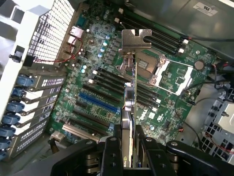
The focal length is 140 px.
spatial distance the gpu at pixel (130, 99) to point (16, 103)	0.167 meters
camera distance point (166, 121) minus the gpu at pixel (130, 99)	0.173 meters
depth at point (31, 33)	0.163 meters
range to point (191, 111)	0.336 meters
